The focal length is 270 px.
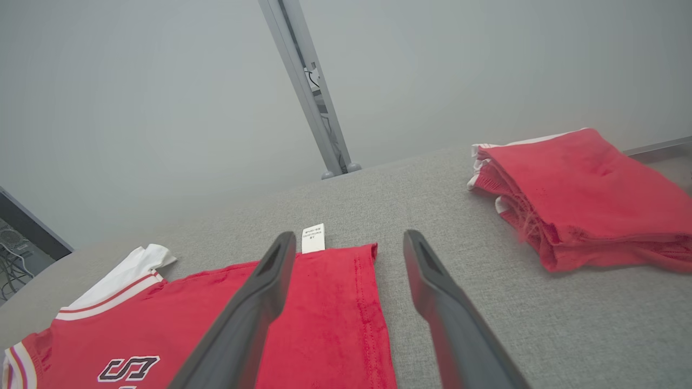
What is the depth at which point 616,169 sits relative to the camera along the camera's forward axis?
222 millimetres

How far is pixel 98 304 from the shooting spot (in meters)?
0.319

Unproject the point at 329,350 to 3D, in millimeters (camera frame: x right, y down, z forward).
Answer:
(-11, 115, 194)

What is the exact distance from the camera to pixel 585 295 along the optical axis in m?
0.172

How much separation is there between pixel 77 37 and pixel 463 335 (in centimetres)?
90.7

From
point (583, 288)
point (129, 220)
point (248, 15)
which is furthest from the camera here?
point (129, 220)

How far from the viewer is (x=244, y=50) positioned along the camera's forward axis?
59.1 cm

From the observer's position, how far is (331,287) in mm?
234

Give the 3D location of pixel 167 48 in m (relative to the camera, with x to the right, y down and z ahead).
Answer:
(-0.403, -0.329, 0.591)

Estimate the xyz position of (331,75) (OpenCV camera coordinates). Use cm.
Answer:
(-3.2, -27.7, 62.9)

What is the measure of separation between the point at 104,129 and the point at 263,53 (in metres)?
0.492

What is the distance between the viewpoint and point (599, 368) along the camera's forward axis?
14.0 cm

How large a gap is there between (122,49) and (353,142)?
58.4 cm

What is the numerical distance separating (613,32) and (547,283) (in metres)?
0.665

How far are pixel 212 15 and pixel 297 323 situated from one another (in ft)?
2.097

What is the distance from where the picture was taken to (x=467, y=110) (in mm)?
643

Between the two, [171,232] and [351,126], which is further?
[351,126]

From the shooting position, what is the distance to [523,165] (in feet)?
0.740

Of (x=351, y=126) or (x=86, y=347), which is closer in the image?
(x=86, y=347)

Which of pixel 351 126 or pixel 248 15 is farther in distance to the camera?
pixel 351 126

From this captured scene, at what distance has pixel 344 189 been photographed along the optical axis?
397mm

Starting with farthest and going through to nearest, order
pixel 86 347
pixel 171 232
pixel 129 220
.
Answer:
pixel 129 220
pixel 171 232
pixel 86 347

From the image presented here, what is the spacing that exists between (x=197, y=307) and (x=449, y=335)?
0.930 feet
